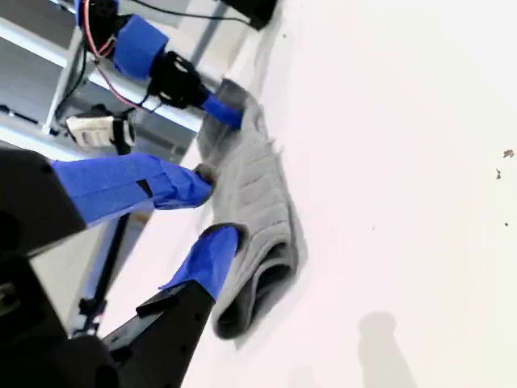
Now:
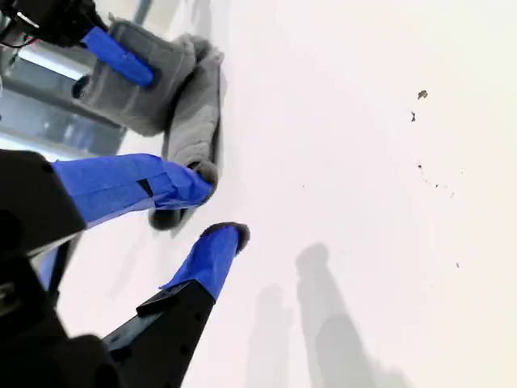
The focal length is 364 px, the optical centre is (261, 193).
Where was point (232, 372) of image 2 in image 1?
out of view
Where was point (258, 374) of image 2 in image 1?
out of view
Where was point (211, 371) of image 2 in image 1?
out of view
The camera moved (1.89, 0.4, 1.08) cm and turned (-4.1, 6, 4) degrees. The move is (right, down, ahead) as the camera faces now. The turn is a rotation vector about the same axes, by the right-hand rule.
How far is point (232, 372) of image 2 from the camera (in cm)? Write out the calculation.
Match in image 1: out of view, so can't triangulate
Depth by eye ~ 17.0 cm
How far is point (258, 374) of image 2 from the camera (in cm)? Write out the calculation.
Match in image 1: out of view, so can't triangulate
Depth by eye ~ 15.4 cm
